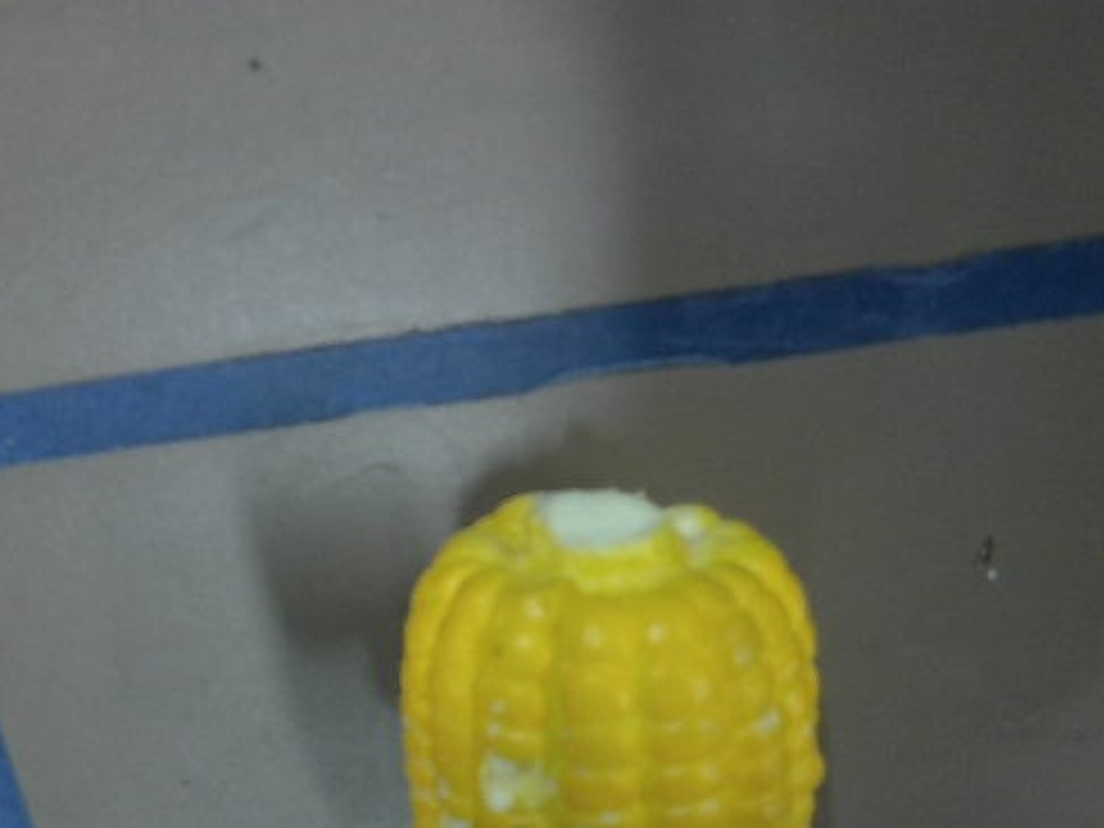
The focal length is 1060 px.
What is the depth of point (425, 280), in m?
0.14
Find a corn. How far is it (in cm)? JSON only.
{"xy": [610, 681], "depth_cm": 11.4}
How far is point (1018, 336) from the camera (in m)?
0.14
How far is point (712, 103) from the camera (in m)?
0.13
